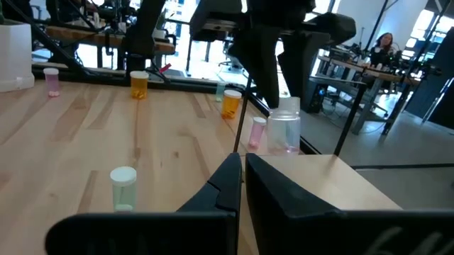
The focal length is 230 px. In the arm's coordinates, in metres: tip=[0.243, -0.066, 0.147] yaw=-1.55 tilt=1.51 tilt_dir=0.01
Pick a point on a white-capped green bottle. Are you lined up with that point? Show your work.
White-capped green bottle: pixel (123, 187)
Spot straight below the gripper: below the image
Error right in the image ≈ -0.099 m
Error up in the image ≈ 0.106 m
Image right, in the arm's axes = (cos(yaw), sin(yaw)) = (cos(-1.55), sin(-1.55)) = (0.021, -1.000)
Image up, in the arm's axes = (-sin(yaw), cos(yaw)) = (1.000, 0.021)
Move = error right × image right + error up × image up = -0.099 × (0.021, -1.000) + 0.106 × (1.000, 0.021) = (0.104, 0.101) m
New position = tip + move = (0.243, -0.066) + (0.104, 0.101) = (0.347, 0.035) m
Length of the move = √(0.104² + 0.101²) = 0.145 m
Lined up (within 0.02 m)? 0.145 ≥ 0.02, so no
